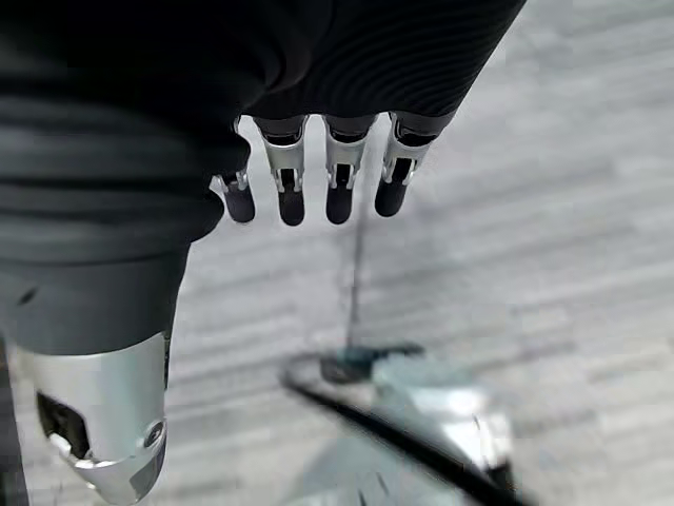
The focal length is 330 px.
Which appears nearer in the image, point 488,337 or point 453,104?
point 453,104

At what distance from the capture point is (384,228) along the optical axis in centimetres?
63.6

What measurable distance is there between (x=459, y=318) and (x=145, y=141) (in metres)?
0.615

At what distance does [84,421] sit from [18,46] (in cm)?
6.0

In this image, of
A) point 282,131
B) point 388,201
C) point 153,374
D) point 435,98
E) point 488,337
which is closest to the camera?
point 153,374

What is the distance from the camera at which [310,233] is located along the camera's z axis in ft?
2.088

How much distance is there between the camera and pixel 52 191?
1.78 inches

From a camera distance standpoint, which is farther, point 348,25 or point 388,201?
point 388,201

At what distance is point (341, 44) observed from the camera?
0.068 metres

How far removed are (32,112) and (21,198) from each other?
1.2 centimetres

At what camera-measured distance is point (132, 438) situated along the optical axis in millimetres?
70

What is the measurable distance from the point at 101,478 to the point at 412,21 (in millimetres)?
115

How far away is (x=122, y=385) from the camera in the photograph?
6.1 centimetres

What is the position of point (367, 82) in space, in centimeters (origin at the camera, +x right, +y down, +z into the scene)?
(1.1, -4.6, 8.2)

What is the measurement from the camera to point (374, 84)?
83 millimetres

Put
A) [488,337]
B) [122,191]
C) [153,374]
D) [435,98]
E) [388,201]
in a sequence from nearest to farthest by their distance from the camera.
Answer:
[122,191], [153,374], [435,98], [388,201], [488,337]

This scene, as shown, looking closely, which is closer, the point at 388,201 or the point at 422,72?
the point at 422,72

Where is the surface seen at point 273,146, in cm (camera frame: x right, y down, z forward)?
(-2.1, -5.5, 14.8)

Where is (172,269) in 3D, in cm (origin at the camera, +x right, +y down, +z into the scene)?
(-2.8, 0.0, 6.3)

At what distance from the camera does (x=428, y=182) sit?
0.650m

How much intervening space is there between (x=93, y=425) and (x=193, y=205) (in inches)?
1.80

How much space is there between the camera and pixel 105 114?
4.3 cm
